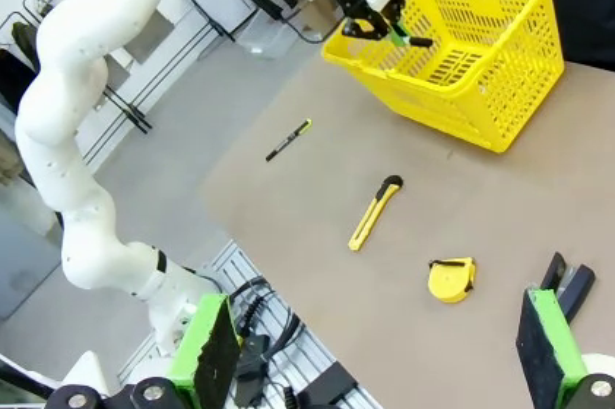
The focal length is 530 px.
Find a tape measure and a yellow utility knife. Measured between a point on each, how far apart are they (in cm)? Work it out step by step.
Tape measure: pixel (450, 275), depth ≈ 68.2 cm
Yellow utility knife: pixel (389, 187), depth ≈ 86.8 cm
Gap in the image plane ≈ 12.6 cm
Depth gap = 86.8 - 68.2 = 18.6 cm
Straight-line distance = √(gap in the image plane² + depth gap²) = √(12.6² + 18.6²) = 22.5 cm
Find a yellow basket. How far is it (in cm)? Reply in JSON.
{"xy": [490, 69], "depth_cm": 67.6}
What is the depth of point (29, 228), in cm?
343.7
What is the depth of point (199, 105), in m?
3.779
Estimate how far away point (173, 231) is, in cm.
289.8
